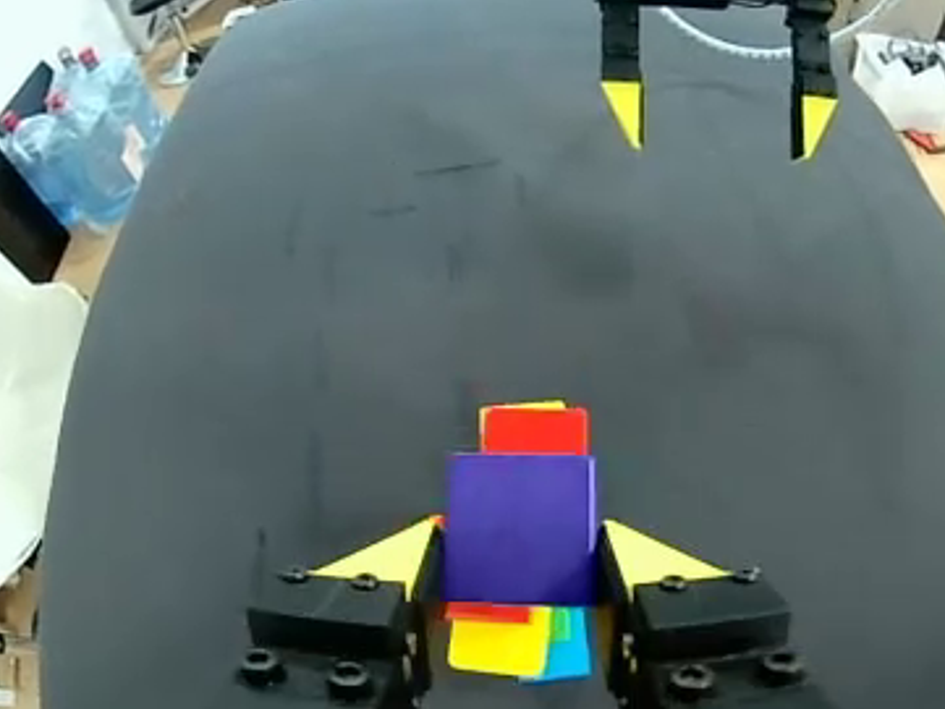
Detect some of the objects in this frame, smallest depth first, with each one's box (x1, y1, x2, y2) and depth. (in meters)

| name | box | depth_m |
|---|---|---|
| yellow block | [602, 521, 730, 591] | 0.090 |
| yellow block | [448, 607, 552, 678] | 0.151 |
| red block | [482, 408, 589, 455] | 0.159 |
| yellow block | [798, 94, 838, 160] | 0.243 |
| yellow block | [602, 81, 644, 149] | 0.265 |
| clear plastic water bottle | [47, 78, 141, 228] | 1.372 |

